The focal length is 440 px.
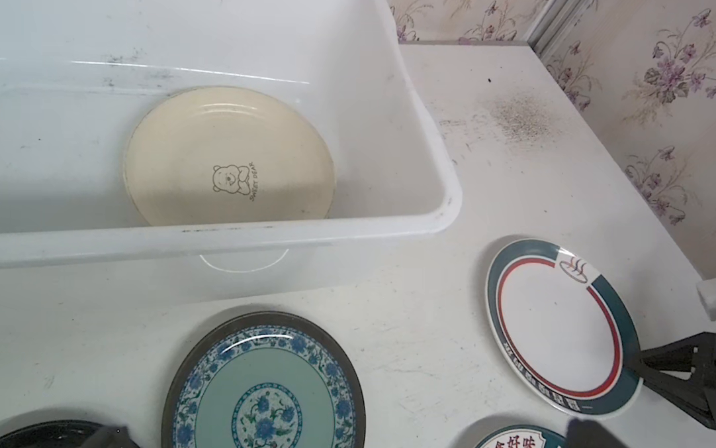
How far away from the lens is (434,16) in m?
0.712

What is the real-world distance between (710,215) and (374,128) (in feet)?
1.860

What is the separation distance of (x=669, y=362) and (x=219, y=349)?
17.27 inches

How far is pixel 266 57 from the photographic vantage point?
50.2 centimetres

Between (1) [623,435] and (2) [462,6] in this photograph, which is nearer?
(1) [623,435]

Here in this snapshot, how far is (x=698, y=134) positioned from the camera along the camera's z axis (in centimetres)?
66.5

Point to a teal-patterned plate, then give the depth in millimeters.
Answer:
[265, 426], 350 millimeters

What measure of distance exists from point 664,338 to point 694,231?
0.825 feet

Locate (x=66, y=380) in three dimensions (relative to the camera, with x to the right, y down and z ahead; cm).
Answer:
(-21.0, 10.4, 32.5)

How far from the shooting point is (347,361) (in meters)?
0.380

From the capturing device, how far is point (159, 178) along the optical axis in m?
0.402

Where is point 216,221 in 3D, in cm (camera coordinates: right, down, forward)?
(-12.9, -0.3, 40.4)

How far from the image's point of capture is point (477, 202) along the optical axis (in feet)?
1.794

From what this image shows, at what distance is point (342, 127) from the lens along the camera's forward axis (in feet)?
1.640

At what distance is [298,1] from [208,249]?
0.315 meters

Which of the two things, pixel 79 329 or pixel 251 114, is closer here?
pixel 79 329

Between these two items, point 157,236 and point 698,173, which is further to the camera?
point 698,173

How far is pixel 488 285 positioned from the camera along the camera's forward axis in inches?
19.15
